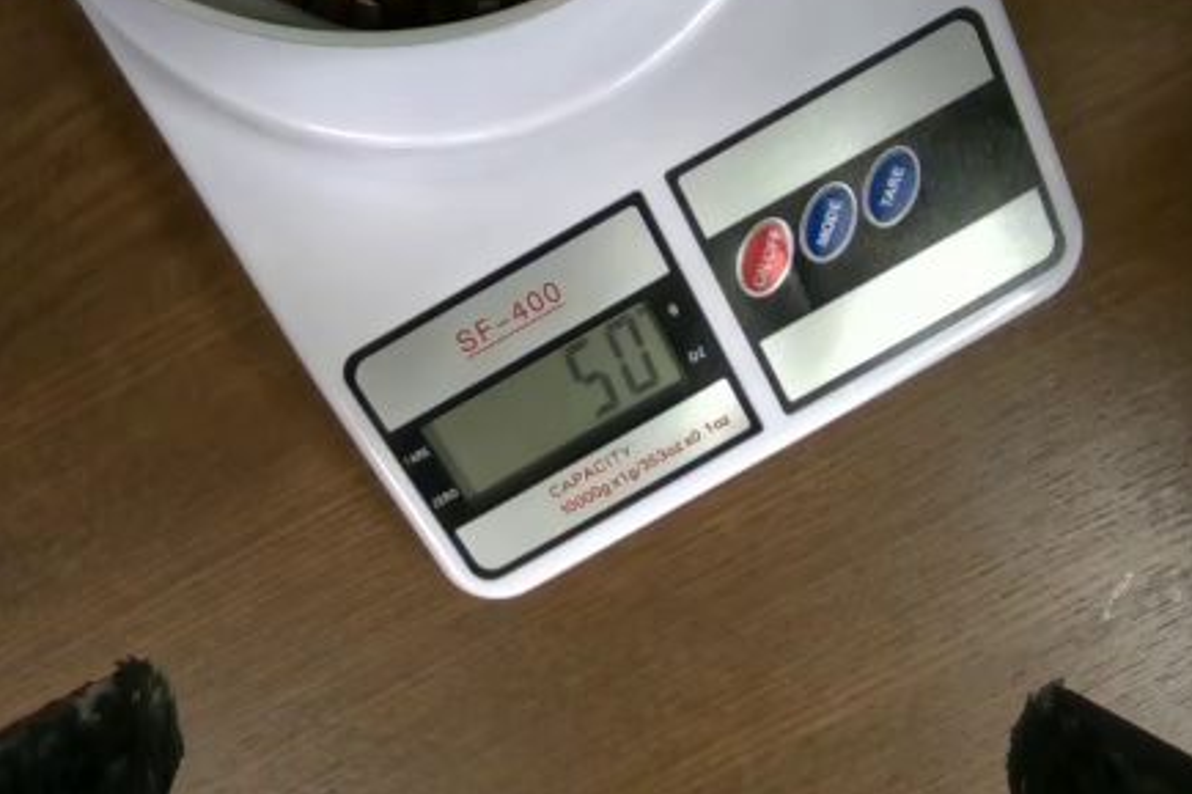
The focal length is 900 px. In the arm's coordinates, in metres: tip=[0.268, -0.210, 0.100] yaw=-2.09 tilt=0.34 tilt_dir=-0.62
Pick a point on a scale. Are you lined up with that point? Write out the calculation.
Scale: at (638, 331)
Where the gripper would land: (590, 523)
Gap right in the picture ≈ 0.009 m
Gap up in the picture ≈ 0.040 m
Picture right, in the arm's axes = (cos(yaw), sin(yaw)) = (cos(-2.09), sin(-2.09)) = (-0.496, -0.868)
Picture up, in the arm's axes = (-sin(yaw), cos(yaw)) = (0.868, -0.496)
Move = gap right * picture right + gap up * picture up = 0.009 * (-0.496, -0.868) + 0.040 * (0.868, -0.496) = (0.030, -0.028) m
Goal = tip + move = (0.268, -0.210) + (0.030, -0.028) = (0.298, -0.238) m
Length of the move = sqrt(0.030^2 + (-0.028)^2) = 0.041 m
Lined up (within 0.02 m)? 0.041 >= 0.02, so no
